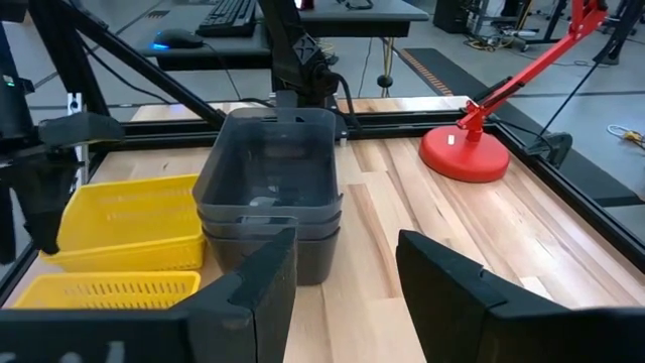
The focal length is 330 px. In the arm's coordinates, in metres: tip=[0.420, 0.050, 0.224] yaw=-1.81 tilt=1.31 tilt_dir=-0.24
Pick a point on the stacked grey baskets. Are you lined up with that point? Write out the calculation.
Stacked grey baskets: at (270, 192)
Where the gripper would land, going straight down: below the image
Gap right in the image ~ -0.083 m
Gap up in the image ~ 0.311 m
Image right, in the arm's axes = (cos(yaw), sin(yaw)) = (cos(-1.81), sin(-1.81)) = (-0.237, -0.972)
Image up, in the arm's axes = (-sin(yaw), cos(yaw)) = (0.972, -0.237)
Move = gap right * image right + gap up * image up = -0.083 * (-0.237, -0.972) + 0.311 * (0.972, -0.237) = (0.322, 0.007) m
Goal = tip + move = (0.420, 0.050) + (0.322, 0.007) = (0.742, 0.057) m
Length of the move = sqrt(0.322**2 + 0.007**2) = 0.322 m
Lined up (within 0.02 m)? 0.322 >= 0.02, so no
